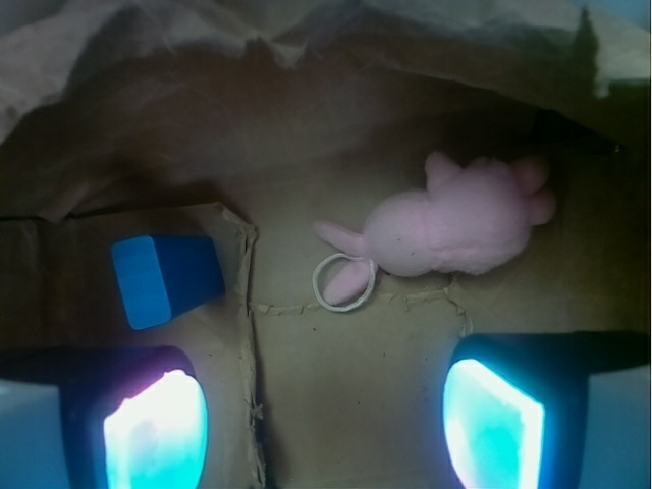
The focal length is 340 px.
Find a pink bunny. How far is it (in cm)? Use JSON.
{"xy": [470, 223], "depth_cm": 11.8}
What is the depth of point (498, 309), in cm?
15.5
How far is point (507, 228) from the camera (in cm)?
11.6
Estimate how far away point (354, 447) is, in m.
0.157
